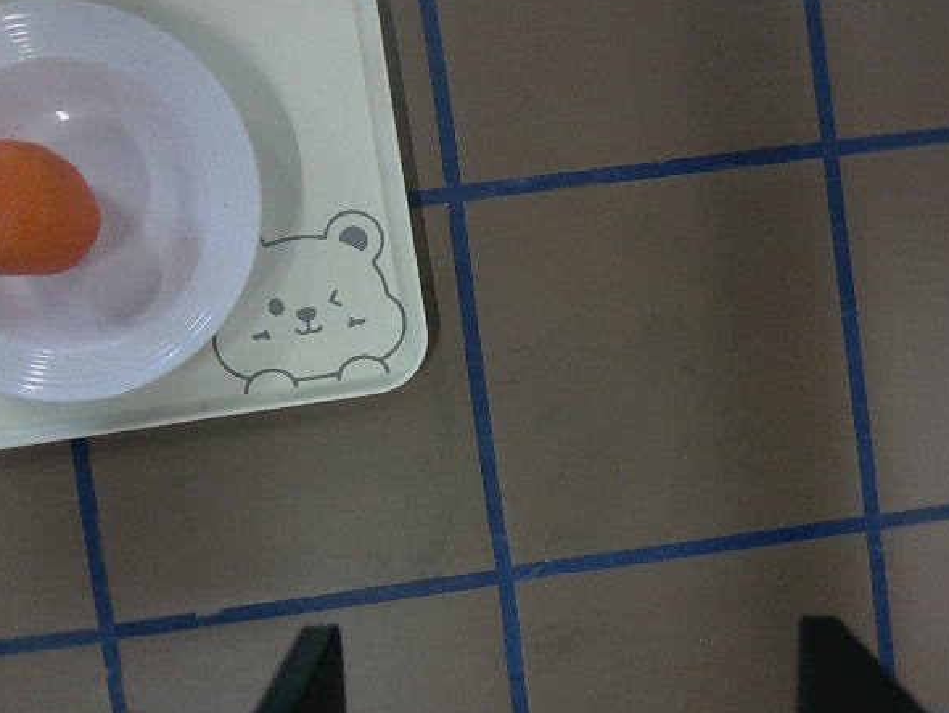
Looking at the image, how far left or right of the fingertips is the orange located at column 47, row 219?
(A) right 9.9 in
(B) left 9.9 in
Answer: B
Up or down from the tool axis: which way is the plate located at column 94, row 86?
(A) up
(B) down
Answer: A
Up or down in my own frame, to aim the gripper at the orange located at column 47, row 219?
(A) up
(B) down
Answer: A
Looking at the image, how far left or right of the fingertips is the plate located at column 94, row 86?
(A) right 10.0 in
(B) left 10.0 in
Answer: B
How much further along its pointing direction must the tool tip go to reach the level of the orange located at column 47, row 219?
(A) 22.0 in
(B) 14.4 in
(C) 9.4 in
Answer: C
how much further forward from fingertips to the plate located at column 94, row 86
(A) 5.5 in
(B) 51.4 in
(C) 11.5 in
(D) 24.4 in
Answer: C
